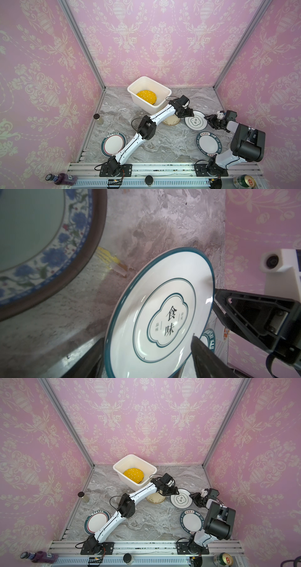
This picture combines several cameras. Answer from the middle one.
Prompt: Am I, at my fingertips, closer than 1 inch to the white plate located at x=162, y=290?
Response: No.

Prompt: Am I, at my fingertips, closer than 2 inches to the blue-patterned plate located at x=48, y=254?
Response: No.

